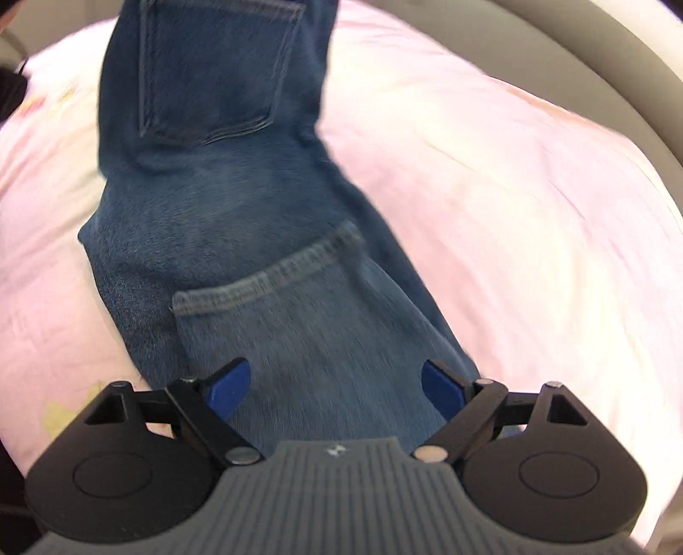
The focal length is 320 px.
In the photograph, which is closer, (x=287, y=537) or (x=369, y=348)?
(x=287, y=537)

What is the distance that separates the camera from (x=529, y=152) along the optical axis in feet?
1.641

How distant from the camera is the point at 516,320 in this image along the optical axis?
0.305 m

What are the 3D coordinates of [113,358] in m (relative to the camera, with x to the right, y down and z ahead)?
(-0.170, 0.053, 0.185)

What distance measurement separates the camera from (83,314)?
0.625ft

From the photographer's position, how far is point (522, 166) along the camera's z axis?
0.465m

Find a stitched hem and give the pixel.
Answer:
(273,277)

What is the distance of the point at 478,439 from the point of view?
0.066m

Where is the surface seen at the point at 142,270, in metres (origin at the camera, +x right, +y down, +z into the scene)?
(-0.156, -0.013, 0.210)

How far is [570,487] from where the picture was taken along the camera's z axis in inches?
1.53

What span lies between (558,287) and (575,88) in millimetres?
740

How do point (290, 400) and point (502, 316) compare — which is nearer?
point (290, 400)

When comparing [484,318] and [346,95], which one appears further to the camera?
[346,95]

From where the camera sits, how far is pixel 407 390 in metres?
0.197

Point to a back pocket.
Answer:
(213,68)

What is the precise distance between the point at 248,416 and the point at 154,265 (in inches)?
5.33

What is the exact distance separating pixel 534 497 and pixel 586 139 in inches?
31.44

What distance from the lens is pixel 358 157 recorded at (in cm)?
36.2

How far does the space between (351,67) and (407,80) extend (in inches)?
4.41
